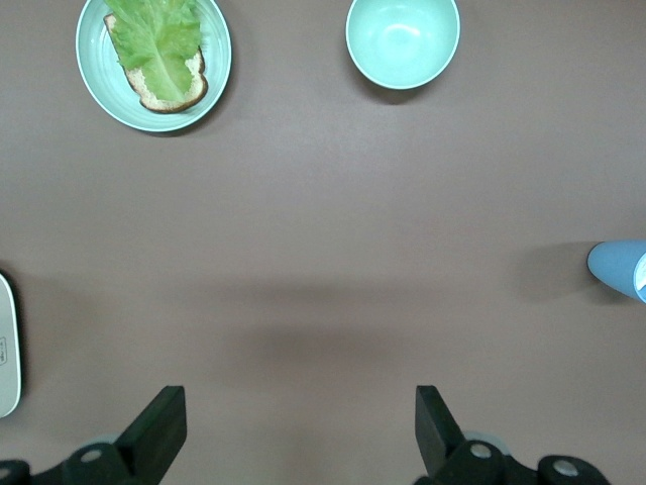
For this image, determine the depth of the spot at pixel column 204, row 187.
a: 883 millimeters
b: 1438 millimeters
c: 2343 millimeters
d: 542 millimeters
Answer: d
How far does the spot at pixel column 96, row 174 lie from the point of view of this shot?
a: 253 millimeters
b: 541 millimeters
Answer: b
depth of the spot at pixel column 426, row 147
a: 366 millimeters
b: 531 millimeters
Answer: b
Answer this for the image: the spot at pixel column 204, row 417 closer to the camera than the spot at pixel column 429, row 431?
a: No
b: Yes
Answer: a
